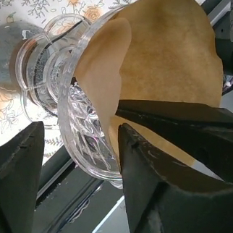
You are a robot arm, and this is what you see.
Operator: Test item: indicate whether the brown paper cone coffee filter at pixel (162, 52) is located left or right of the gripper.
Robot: Hmm, right.
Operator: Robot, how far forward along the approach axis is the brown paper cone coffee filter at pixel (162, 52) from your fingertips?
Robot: Looks like 1.9 inches.
